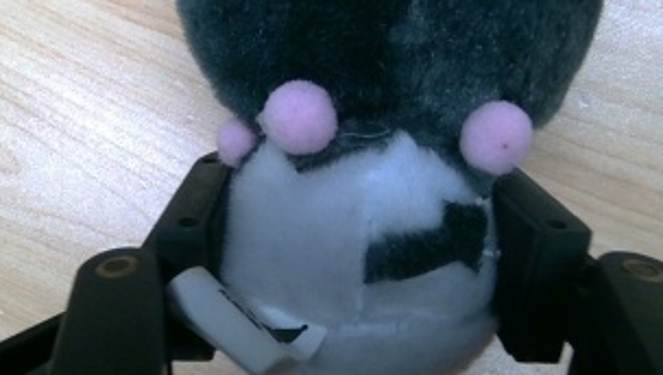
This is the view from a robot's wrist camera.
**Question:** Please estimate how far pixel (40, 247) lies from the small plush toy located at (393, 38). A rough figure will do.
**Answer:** It comes to 11 centimeters.

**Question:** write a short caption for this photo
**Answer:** a dark and white plush toy with pink pom-poms sits between black gripper fingers over a pale wood-grain surface.

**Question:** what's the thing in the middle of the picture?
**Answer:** it's a fuzzy stuffed toy, dark on top and whitish below.

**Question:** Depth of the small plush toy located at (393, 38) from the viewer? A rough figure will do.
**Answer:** Roughly 7 centimeters from the viewpoint.

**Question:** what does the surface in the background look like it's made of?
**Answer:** it looks like light-coloured wood, or something with a wood-grain finish.

